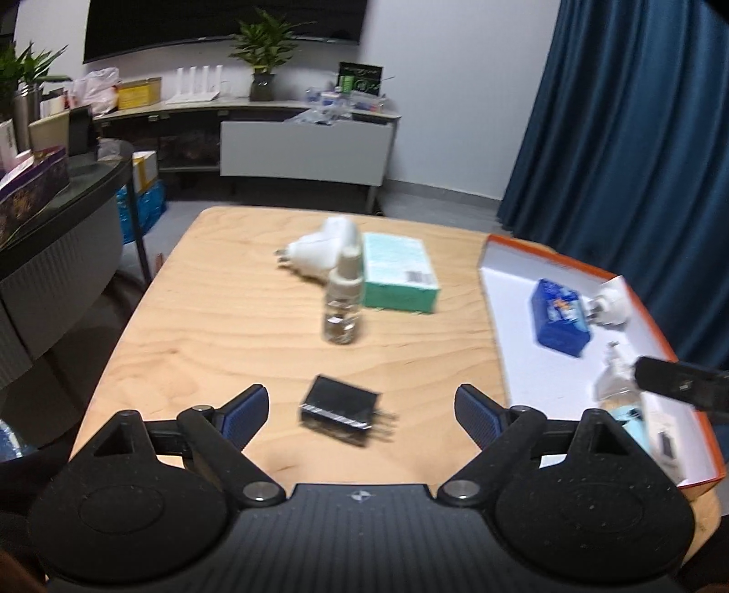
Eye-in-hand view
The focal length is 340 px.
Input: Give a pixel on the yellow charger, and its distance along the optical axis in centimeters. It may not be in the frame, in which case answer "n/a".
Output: n/a
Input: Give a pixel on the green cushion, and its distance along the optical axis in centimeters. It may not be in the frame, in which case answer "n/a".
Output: n/a
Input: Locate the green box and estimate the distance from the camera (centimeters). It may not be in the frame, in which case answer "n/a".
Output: (397, 269), 32.6 cm
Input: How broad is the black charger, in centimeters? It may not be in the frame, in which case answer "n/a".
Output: 3.6
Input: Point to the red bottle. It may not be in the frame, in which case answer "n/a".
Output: n/a
